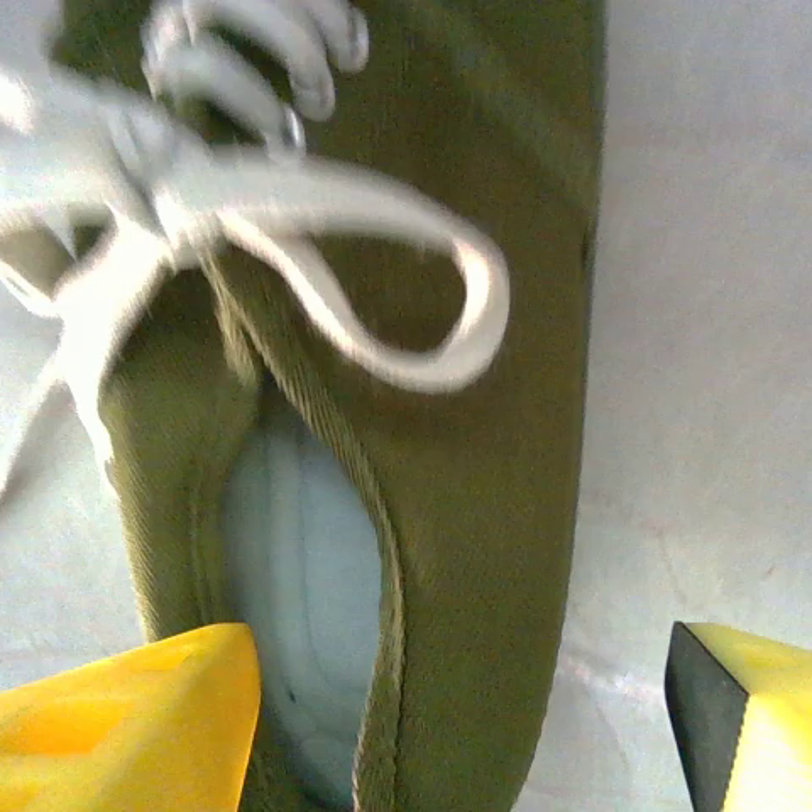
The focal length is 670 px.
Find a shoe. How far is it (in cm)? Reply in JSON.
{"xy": [364, 499], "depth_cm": 10.4}
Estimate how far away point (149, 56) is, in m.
0.11
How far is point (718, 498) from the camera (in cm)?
14.2
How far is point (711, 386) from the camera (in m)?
0.14
